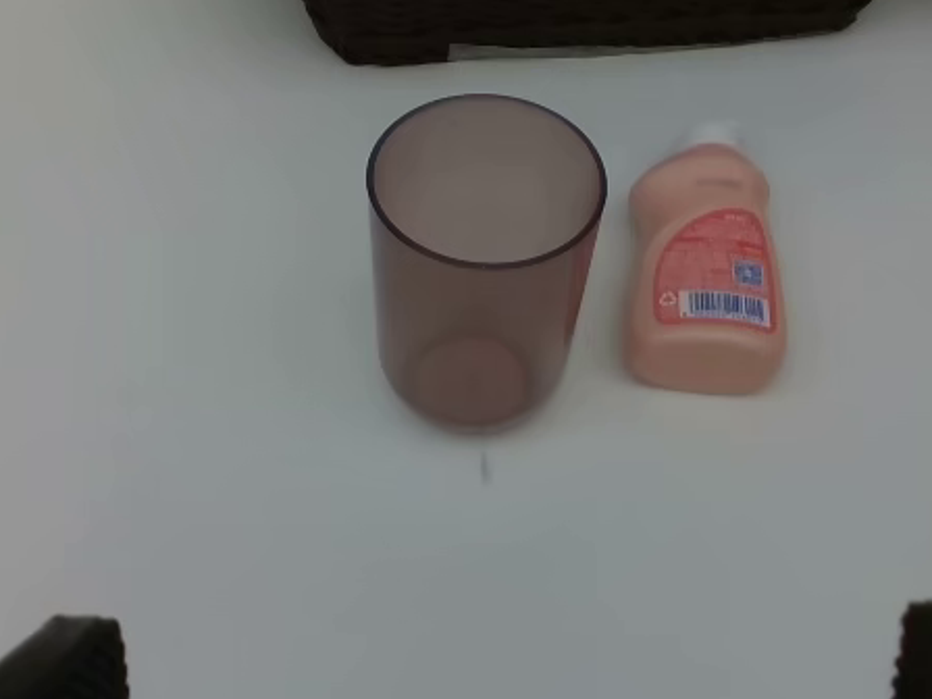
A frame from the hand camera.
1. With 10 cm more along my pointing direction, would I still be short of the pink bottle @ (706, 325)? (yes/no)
Yes
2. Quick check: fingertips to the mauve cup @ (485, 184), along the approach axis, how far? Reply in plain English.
I'd say 26.2 cm.
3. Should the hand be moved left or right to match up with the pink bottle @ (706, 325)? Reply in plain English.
Right, no doubt.
